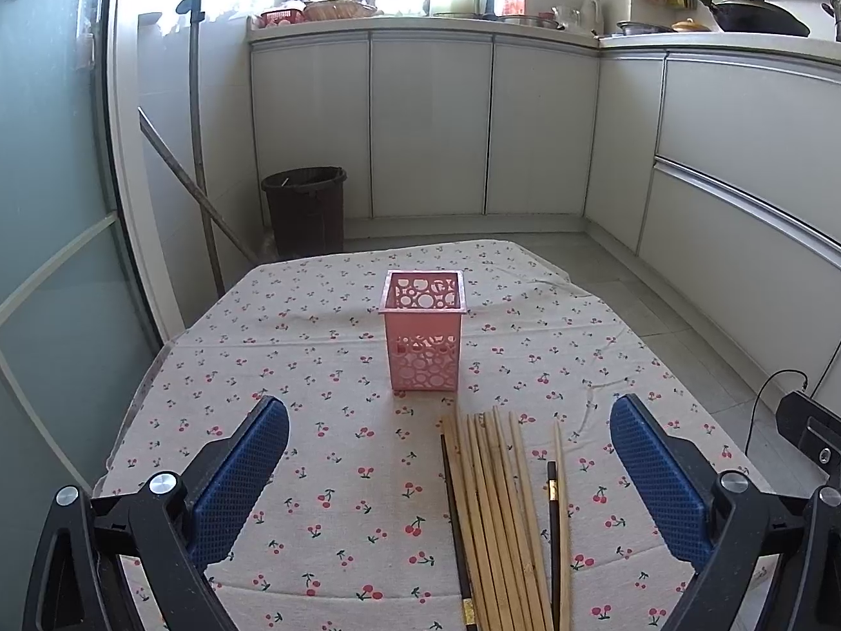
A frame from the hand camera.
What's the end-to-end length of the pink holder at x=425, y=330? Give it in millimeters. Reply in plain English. Judging from the image, the pink holder at x=425, y=330 is about 125 mm long.
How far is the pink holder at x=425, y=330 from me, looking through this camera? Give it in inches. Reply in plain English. The camera is separated from the pink holder at x=425, y=330 by 14.3 in.
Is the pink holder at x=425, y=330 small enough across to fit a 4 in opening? Yes
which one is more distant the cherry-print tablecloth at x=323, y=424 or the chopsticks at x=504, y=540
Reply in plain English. Checking the cherry-print tablecloth at x=323, y=424 against the chopsticks at x=504, y=540, the farther from the camera turns out to be the cherry-print tablecloth.
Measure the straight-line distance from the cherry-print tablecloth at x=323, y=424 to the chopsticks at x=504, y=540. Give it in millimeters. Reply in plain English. The real-world distance between the cherry-print tablecloth at x=323, y=424 and the chopsticks at x=504, y=540 is approximately 197 mm.
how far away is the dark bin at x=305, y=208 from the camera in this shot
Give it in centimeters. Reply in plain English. The dark bin at x=305, y=208 sits 103.0 cm from the camera.
